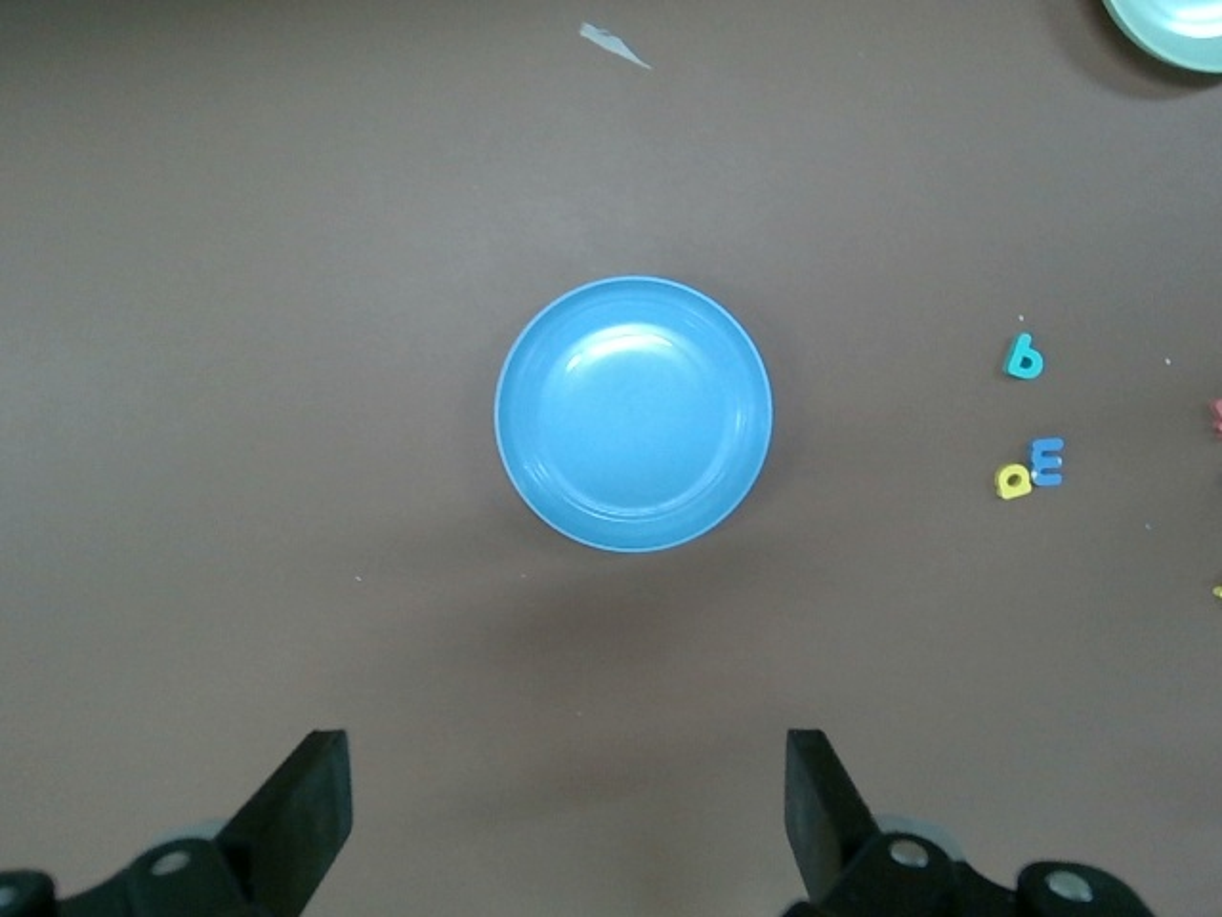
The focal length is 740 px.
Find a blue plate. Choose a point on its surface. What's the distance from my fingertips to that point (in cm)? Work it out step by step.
Where the fingertips would meet: at (570, 746), depth ≈ 16.4 cm
Blue plate: at (634, 396), depth ≈ 54.4 cm
Ahead = object depth - fingertip depth = 54.4 - 16.4 = 38.0 cm
Right of the fingertips ≈ 2.3 cm
Down from the fingertips ≈ -11.4 cm
Distance = sqrt(ahead^2 + right^2 + down^2) = sqrt(38.0^2 + 2.3^2 + (-11.4)^2) = 39.7 cm
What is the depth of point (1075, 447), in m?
0.568
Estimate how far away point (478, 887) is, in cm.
60.9
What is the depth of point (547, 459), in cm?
54.6
